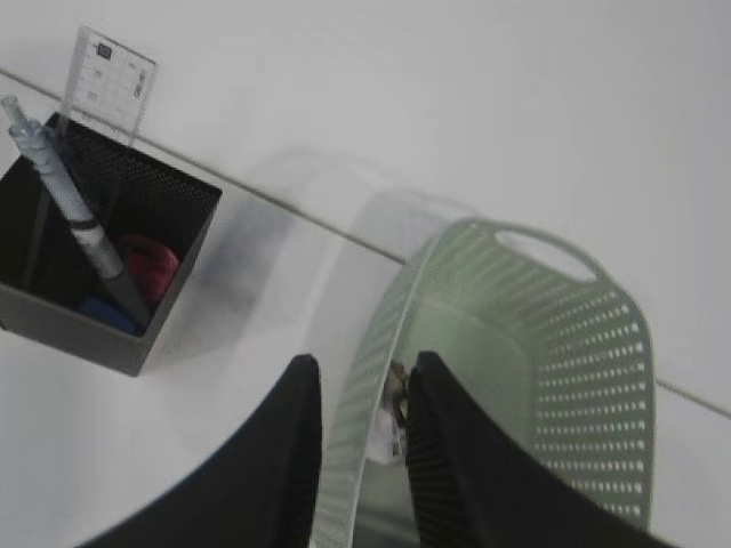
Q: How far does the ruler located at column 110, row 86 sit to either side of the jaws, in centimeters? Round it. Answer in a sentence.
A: Relative to the jaws, the side-to-side position of the ruler located at column 110, row 86 is 9 cm left.
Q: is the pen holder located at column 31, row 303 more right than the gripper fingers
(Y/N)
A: N.
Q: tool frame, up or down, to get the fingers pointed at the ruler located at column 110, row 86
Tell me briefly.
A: Shift up.
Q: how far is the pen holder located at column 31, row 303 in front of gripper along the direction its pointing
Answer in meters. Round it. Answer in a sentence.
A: The approach depth from the fingertips to the pen holder located at column 31, row 303 is about 0.08 m.
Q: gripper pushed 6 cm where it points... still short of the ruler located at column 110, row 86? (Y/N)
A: Y.
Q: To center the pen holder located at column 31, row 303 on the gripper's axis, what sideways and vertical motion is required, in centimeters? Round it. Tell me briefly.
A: Move 12 cm left and 3 cm down.
